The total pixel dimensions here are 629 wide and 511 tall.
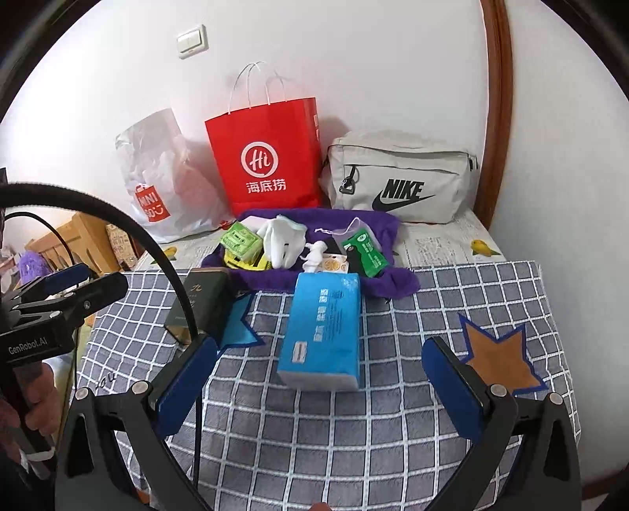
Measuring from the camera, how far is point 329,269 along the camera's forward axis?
415mm

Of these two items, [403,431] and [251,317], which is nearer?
[403,431]

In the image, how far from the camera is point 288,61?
430 millimetres

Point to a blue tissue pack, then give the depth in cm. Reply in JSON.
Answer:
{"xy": [322, 330], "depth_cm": 27.6}

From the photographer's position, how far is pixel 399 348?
0.303 m

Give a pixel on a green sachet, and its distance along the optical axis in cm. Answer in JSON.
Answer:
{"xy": [366, 256], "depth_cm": 41.6}

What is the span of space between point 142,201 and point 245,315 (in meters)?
0.395

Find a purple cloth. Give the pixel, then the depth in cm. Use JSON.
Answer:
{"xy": [393, 281], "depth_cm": 36.3}

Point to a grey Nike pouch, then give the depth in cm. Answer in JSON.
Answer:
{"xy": [401, 181], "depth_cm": 47.0}

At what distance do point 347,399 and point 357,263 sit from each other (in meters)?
0.228

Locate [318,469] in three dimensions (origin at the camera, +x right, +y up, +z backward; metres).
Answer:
(-0.001, -0.226, -0.201)

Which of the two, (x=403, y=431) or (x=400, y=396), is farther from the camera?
(x=400, y=396)

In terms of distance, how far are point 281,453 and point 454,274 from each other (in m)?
0.380

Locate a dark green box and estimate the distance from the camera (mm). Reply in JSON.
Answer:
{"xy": [203, 301], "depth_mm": 323}

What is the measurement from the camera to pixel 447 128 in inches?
20.39

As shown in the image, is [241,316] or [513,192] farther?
[513,192]

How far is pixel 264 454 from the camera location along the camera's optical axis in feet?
0.713

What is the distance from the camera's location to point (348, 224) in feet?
1.659

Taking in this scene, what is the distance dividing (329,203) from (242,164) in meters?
0.231

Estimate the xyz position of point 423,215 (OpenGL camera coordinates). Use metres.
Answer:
(0.235, 0.117, -0.505)

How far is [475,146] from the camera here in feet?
1.761

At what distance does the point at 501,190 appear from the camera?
54.5 cm

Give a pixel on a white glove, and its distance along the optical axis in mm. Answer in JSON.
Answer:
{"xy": [283, 242], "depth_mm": 415}
